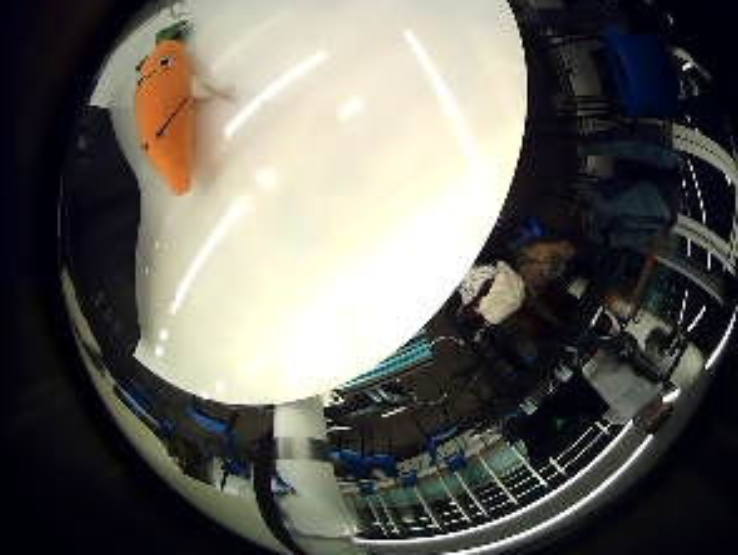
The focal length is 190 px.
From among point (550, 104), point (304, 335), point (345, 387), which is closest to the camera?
point (304, 335)

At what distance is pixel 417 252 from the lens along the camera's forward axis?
0.192 m

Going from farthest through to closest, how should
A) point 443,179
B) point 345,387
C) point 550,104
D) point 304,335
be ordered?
point 550,104, point 345,387, point 304,335, point 443,179

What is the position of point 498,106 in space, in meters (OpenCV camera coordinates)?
(0.135, -0.177, 0.115)

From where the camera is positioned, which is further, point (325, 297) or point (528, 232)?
point (528, 232)

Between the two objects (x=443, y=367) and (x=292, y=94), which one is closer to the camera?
(x=292, y=94)

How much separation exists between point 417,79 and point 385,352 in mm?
322

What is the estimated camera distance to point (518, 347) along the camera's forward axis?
142.3 cm

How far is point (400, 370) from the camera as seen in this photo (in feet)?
1.371

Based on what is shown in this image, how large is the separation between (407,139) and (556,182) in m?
1.783

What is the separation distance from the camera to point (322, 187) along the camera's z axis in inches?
5.72

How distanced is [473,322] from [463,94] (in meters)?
1.287

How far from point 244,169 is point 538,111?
5.677ft

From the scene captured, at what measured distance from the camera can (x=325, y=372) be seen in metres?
0.268

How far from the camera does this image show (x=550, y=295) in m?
1.014

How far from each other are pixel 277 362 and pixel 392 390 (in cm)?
47.3

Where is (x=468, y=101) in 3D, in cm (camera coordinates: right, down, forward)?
(9.2, -16.7, 11.3)

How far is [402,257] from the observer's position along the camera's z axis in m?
0.192

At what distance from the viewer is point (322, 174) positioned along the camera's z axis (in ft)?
0.459

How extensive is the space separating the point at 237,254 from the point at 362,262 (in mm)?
123

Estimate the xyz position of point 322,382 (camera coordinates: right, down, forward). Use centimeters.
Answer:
(-7.4, 16.4, 28.1)

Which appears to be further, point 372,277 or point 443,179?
point 372,277

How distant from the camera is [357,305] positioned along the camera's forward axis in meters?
0.214
